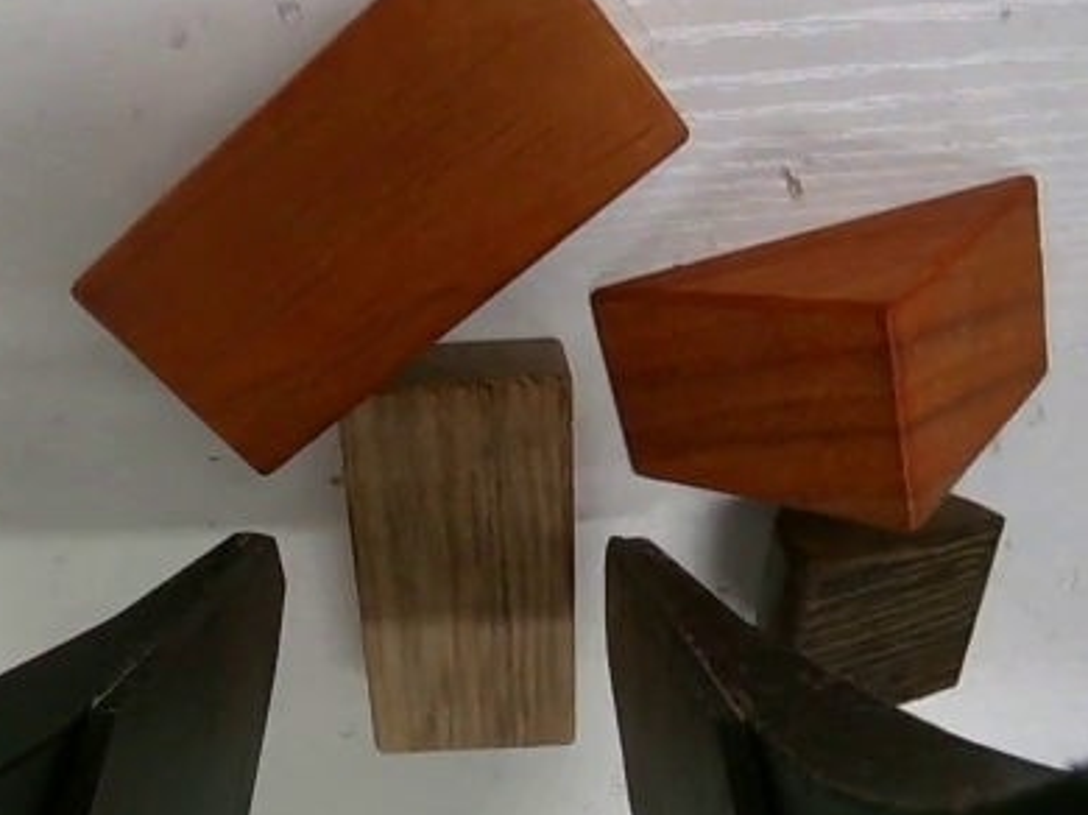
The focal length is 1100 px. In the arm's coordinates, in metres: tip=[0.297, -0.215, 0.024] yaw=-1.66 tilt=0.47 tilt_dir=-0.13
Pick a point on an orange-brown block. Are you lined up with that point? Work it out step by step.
Orange-brown block: pixel (835, 367)
Spot straight below the gripper: (436, 555)
Gap right in the image: about 0.046 m
Gap up in the image: about 0.032 m
Image right, in the arm's axes = (cos(yaw), sin(yaw)) = (cos(-1.66), sin(-1.66)) = (-0.089, -0.996)
Image up, in the arm's axes = (-sin(yaw), cos(yaw)) = (0.996, -0.089)
Move = gap right * image right + gap up * image up = 0.046 * (-0.089, -0.996) + 0.032 * (0.996, -0.089) = (0.028, -0.049) m
Goal = tip + move = (0.297, -0.215) + (0.028, -0.049) = (0.325, -0.264) m
Length of the move = sqrt(0.028^2 + (-0.049)^2) = 0.056 m
Lined up (within 0.02 m)? 0.056 >= 0.02, so no
